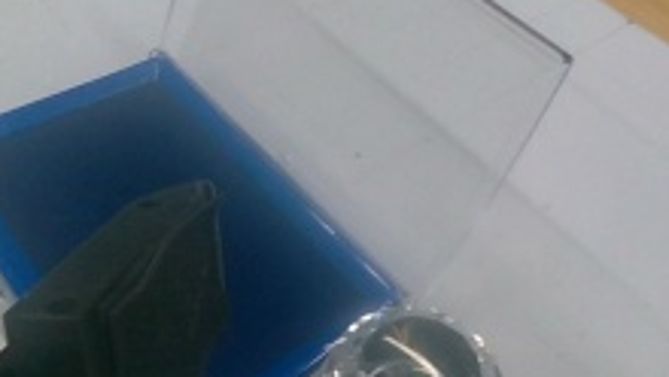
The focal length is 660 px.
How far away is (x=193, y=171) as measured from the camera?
0.221 meters

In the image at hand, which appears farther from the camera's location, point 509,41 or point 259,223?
point 259,223

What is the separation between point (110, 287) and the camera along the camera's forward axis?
72 mm

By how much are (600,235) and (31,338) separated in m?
0.212

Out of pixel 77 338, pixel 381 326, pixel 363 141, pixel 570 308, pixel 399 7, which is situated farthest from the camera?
pixel 363 141

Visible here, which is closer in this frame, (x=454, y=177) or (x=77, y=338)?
(x=77, y=338)

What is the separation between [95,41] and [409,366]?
0.713ft

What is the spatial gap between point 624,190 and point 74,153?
20.0cm

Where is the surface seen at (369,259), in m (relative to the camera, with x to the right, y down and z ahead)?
(0.011, 0.022, 0.200)

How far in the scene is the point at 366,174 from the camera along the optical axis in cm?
24.4

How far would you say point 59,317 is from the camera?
0.066m

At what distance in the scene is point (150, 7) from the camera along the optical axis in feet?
0.982

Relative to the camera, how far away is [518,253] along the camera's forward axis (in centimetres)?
22.7

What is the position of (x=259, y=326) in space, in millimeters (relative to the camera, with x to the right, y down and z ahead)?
(-20, 38, 185)

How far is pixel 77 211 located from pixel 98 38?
10.3 cm

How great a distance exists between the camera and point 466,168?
19.6 centimetres

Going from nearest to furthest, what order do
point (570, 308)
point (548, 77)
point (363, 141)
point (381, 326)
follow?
point (381, 326), point (548, 77), point (570, 308), point (363, 141)

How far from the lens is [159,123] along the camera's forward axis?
0.233 metres

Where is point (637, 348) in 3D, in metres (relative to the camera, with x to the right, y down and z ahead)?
(0.099, 0.052, 0.205)

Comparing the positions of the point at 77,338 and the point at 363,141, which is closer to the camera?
the point at 77,338

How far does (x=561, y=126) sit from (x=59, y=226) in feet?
0.634

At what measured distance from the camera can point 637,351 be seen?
8.04 inches

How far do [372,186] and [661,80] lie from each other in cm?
16.3
